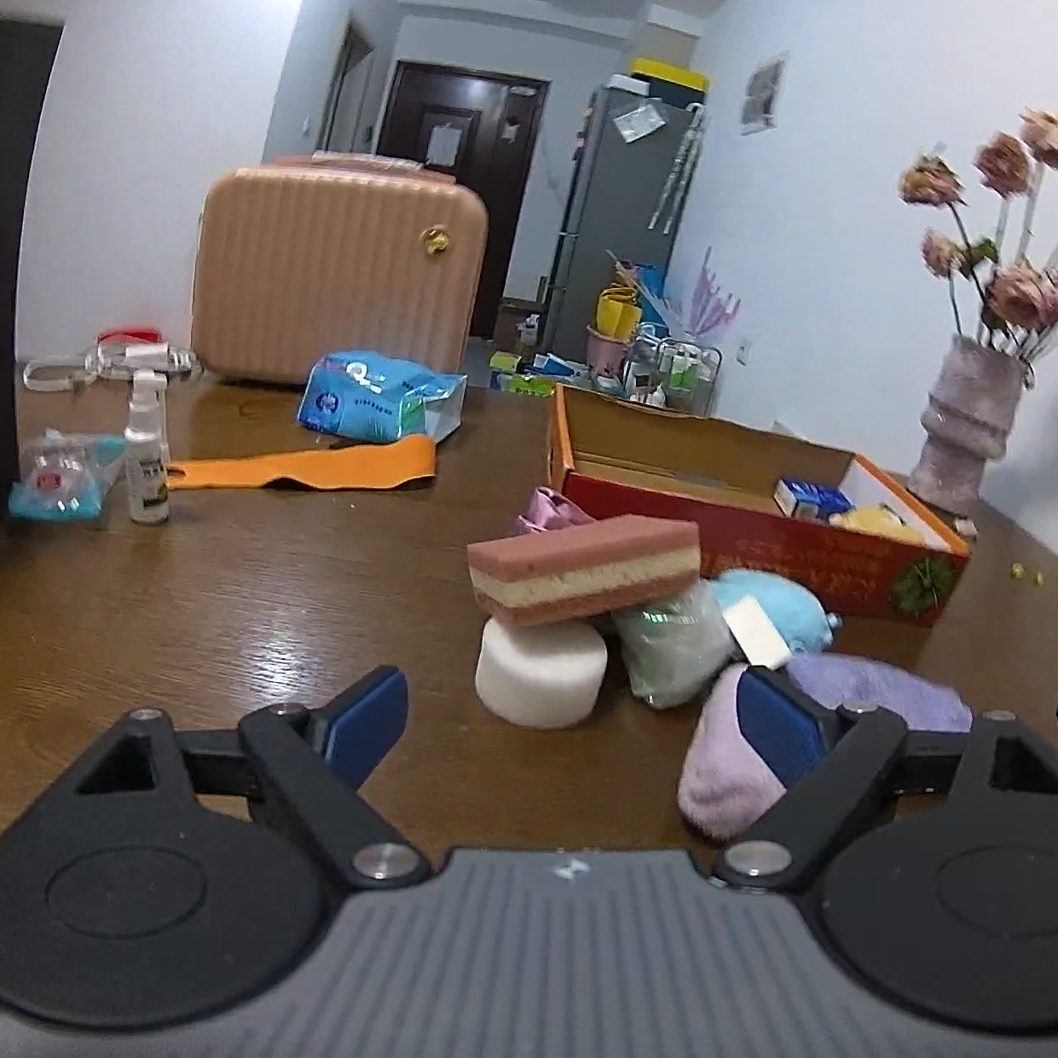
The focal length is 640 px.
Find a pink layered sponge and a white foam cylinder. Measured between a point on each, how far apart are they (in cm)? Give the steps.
Pink layered sponge: at (586, 570), depth ≈ 28.2 cm
White foam cylinder: at (541, 671), depth ≈ 27.3 cm
Gap in the image plane ≈ 4.8 cm
Depth gap = 28.2 - 27.3 = 0.9 cm
Total distance = sqrt(gap in the image plane^2 + depth gap^2) = sqrt(4.8^2 + 0.9^2) = 4.9 cm
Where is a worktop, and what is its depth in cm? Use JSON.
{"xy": [237, 598], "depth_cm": 31.0}
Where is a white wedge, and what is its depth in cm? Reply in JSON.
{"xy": [757, 630], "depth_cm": 30.6}
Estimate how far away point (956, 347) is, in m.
0.742
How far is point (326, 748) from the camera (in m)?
0.102
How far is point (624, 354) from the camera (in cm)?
274.9
